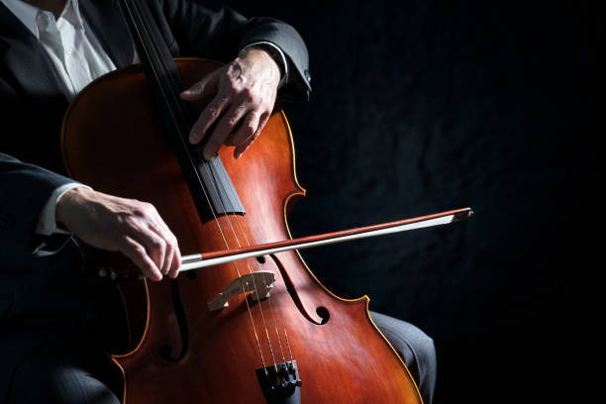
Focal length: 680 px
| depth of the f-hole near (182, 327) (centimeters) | 91.8 |
